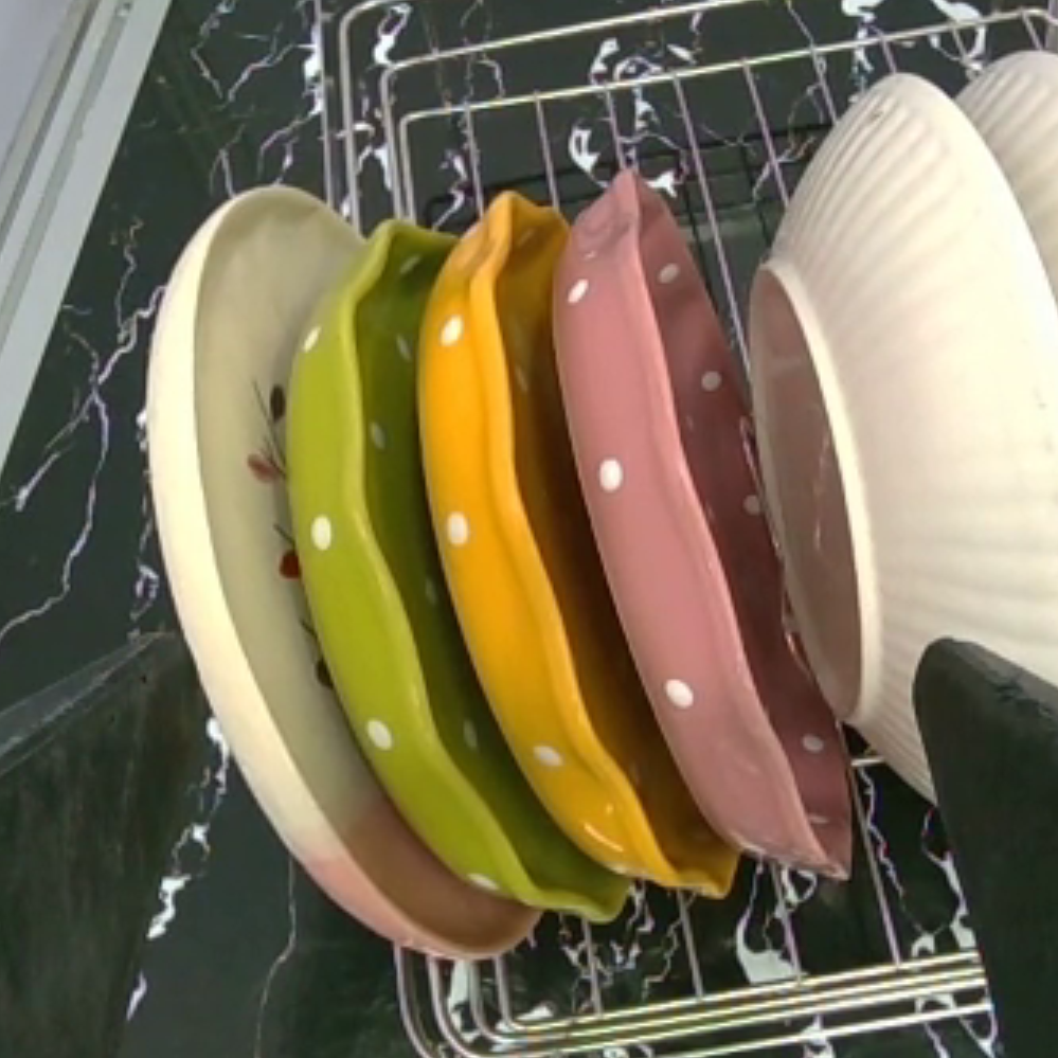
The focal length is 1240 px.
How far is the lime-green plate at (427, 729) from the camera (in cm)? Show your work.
Actual size ≈ 14.2 cm
Edge pixels: (343, 284), (508, 895)
Size in the image = √((508 − 343)² + (895 − 284)²) = 633 px
Distance = focal length × actual size ÷ size in the image = 1240 × 14.2 ÷ 633 = 27.8 cm
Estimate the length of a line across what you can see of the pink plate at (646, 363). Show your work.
Actual size ≈ 16.3 cm
Edge pixels: (597, 200), (779, 858)
Size in the image = √((779 − 597)² + (858 − 200)²) = 683 px
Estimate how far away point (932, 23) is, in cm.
55.5
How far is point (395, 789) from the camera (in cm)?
26.7
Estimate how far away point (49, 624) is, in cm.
46.3
